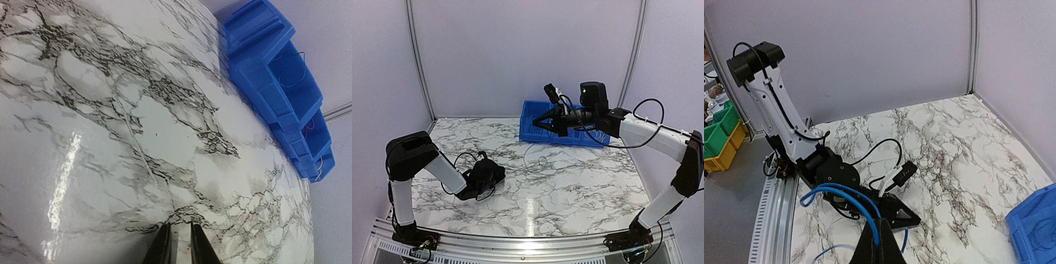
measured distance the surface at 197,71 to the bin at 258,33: 120 millimeters.
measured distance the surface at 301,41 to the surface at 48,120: 551 millimeters.
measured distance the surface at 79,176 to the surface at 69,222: 22 millimeters.
